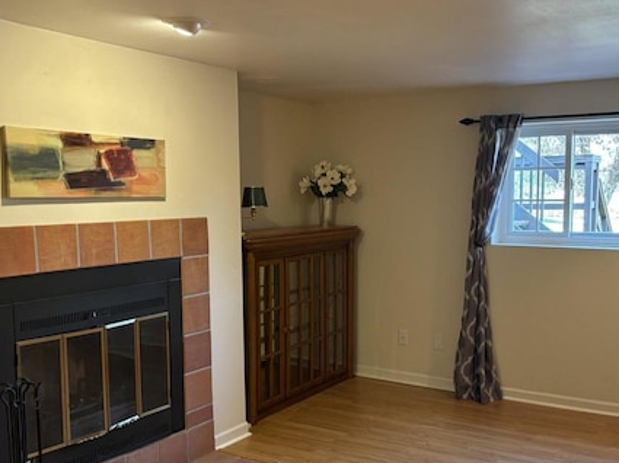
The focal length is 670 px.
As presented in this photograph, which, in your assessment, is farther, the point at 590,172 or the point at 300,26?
the point at 590,172

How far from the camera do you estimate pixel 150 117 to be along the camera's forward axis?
3.42m

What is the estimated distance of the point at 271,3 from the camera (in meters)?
2.50

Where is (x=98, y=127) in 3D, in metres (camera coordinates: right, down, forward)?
(-0.97, -0.48, 3.17)

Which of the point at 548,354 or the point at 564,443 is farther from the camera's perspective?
the point at 548,354

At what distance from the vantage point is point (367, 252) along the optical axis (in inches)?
205

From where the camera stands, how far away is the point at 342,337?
5168 mm

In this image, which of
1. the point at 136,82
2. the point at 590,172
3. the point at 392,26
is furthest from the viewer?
the point at 590,172

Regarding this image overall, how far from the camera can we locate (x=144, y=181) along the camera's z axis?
11.0 ft

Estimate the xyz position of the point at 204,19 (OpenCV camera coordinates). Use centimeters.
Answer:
(-41, -84, 274)

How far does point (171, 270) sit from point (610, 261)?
2726 mm

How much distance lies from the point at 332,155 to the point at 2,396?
320 cm

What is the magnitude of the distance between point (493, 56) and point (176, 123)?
1674 mm

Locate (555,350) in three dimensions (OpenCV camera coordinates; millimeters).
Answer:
(1670, 805, 4375)

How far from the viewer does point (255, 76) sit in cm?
407

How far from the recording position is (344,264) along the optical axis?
202 inches

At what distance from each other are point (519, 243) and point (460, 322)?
2.33 ft

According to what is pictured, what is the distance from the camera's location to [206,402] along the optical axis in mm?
3757

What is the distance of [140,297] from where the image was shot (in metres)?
3.37

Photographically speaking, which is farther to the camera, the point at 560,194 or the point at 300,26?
the point at 560,194

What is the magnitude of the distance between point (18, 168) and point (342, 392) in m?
2.86

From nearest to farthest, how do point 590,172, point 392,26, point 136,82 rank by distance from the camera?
point 392,26, point 136,82, point 590,172

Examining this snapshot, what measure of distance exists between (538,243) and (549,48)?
5.41ft
